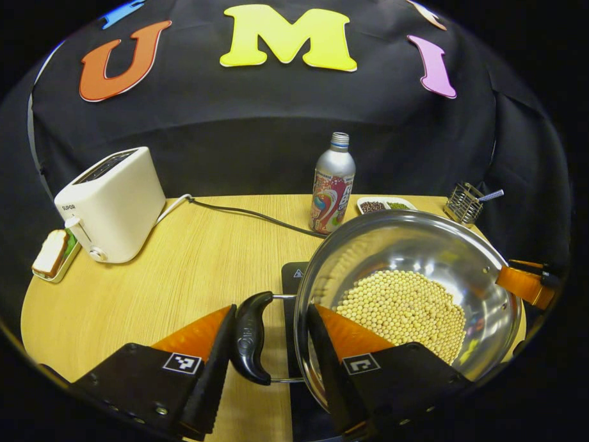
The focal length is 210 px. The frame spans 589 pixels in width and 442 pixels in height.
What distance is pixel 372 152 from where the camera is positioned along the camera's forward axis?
514 millimetres

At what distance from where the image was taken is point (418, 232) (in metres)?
0.226

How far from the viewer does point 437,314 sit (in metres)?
0.172

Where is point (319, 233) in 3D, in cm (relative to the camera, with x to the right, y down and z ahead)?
(4.4, 2.5, 36.0)

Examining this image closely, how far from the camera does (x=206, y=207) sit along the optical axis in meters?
0.415

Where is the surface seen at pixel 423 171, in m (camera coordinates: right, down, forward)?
(0.431, -0.185, 0.564)

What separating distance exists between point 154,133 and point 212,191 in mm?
259

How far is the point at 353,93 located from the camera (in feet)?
1.352

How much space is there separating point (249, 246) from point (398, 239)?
0.230m

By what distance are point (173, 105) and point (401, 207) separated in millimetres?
623

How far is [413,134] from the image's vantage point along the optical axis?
1.602 feet

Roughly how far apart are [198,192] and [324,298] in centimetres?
49.4

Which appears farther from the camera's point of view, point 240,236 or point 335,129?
point 335,129

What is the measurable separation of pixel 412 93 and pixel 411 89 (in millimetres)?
17

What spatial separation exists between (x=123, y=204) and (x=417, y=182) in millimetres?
770

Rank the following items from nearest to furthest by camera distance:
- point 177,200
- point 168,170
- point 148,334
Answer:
point 148,334 < point 177,200 < point 168,170

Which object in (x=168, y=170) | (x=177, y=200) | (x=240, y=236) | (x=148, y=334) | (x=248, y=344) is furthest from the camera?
(x=168, y=170)

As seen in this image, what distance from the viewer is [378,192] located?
23.60 inches

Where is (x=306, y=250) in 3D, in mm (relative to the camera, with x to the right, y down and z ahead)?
(20, 55, 333)

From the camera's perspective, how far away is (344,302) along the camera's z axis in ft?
0.639

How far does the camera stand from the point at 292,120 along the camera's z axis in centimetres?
45.7

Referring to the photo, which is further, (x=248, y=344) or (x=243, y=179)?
(x=243, y=179)
